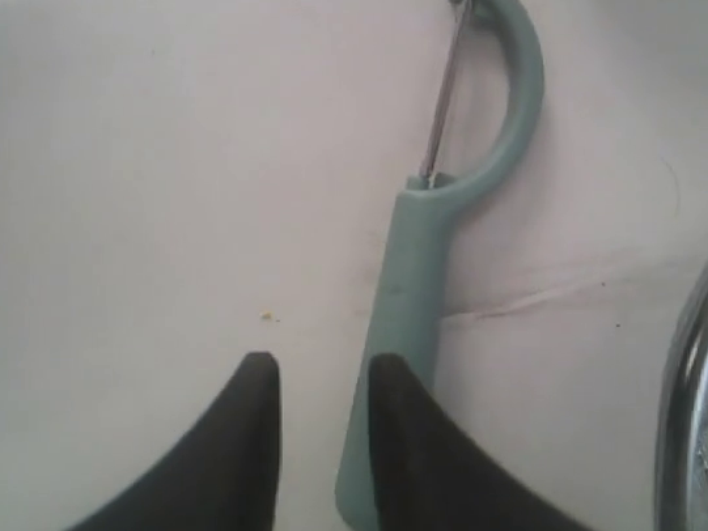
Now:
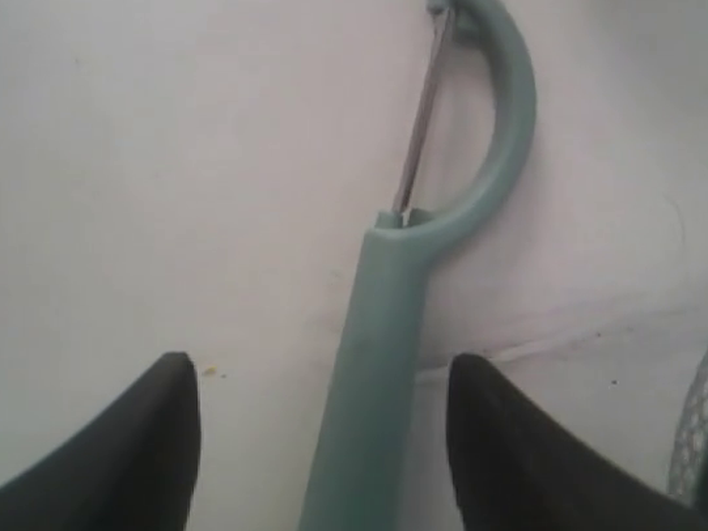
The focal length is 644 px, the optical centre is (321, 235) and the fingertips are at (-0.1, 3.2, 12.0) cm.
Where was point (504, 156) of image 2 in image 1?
[516, 127]
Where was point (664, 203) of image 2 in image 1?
[661, 168]
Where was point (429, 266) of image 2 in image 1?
[452, 223]
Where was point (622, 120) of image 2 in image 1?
[623, 95]
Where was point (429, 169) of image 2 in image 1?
[452, 139]
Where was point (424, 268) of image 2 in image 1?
[448, 225]
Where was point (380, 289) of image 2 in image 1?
[410, 241]
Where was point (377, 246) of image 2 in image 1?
[407, 206]
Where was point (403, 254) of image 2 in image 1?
[429, 212]
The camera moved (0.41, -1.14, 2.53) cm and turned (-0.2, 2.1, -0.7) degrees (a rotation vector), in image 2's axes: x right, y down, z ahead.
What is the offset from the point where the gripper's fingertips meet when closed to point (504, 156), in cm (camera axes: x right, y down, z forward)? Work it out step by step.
Match in image 1: (516, 127)
Lens distortion: small
Corrected for the turn = (516, 127) rotated by (0.2, -2.1, 0.7) degrees = (492, 128)
Disparity in y = 128 - 156 = -28 px
Pixels from centre = 128 - 235 = -107 px
Depth = (focal length * move down - pixels from centre * move ahead) / disparity = (644 * (-1.14) - (-107) * 2.53) / (-28) = (-734.16 - (-270.71)) / (-28) = -463.45 / (-28) = 16.6 cm
Right of the camera = (x - centre x) * depth / focal length = (504 - 321) * 16.6 / 644 = 4.7 cm
Down from the camera = (y - centre y) * depth / focal length = (156 - 235) * 16.6 / 644 = -2.0 cm
From the fingertips = (right, down, depth) - fingertips = (4.7, -2.0, 16.6) - (-0.1, 3.2, 12.0) = (4.8, -5.2, 4.6) cm
Between the fingers? no
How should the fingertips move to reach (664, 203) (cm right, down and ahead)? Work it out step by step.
Match in image 1: (661, 168)
Lens distortion: small
Corrected for the turn = (661, 168) rotated by (0.2, -2.1, 0.7) degrees = (632, 171)
Disparity in x = 632 - 664 = -32 px
Pixels from centre = 632 - 321 = 311 px
Depth = (focal length * move right - pixels from centre * move ahead) / disparity = (644 * 0.41 - 311 * 2.53) / (-32) = (264.04 - 786.83) / (-32) = -522.79 / (-32) = 16.3 cm
Right of the camera = (x - centre x) * depth / focal length = (664 - 321) * 16.3 / 644 = 8.7 cm
Down from the camera = (y - centre y) * depth / focal length = (203 - 235) * 16.3 / 644 = -0.8 cm
From the fingertips = (right, down, depth) - fingertips = (8.7, -0.8, 16.3) - (-0.1, 3.2, 12.0) = (8.8, -4.0, 4.3) cm
Between the fingers? no
